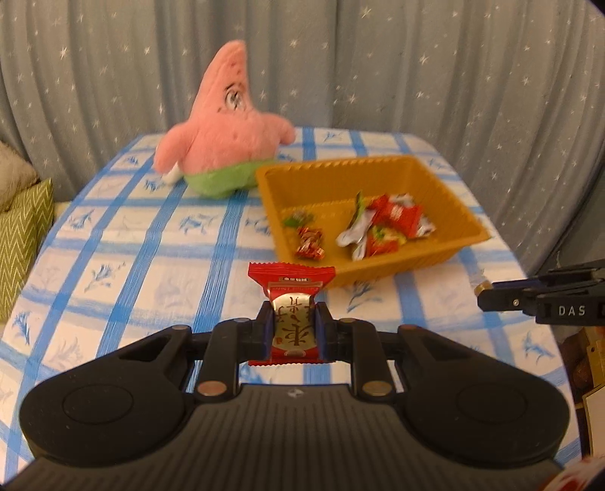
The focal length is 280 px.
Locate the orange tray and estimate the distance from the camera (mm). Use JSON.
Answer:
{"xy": [378, 168], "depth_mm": 437}

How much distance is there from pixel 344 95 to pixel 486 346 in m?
0.69

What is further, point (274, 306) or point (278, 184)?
point (278, 184)

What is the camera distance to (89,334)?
265mm

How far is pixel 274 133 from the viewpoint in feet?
1.44

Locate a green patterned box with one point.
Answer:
(23, 234)

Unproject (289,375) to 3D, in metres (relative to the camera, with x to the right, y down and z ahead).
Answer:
(-0.005, 0.135, 0.256)

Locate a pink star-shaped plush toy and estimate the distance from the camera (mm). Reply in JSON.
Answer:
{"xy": [223, 128], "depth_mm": 370}

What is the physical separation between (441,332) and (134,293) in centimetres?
38.1

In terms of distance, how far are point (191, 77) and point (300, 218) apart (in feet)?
1.73

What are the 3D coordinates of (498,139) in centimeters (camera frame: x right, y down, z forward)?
(68.8, -34.0, 73.1)

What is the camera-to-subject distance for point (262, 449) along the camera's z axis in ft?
0.14

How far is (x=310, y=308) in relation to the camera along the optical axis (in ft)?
0.46

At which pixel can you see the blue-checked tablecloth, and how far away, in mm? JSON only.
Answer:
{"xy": [114, 242], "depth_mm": 378}

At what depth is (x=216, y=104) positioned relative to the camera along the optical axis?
1.227ft

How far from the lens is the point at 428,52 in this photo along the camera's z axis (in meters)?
0.56

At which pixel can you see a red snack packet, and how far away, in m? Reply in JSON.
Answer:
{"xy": [292, 298], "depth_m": 0.141}

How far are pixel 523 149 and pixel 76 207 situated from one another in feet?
4.13

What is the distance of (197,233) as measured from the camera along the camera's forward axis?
0.39 m

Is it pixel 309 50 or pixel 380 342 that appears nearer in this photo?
pixel 380 342

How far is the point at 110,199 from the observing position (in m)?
0.46

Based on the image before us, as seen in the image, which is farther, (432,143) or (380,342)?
(432,143)
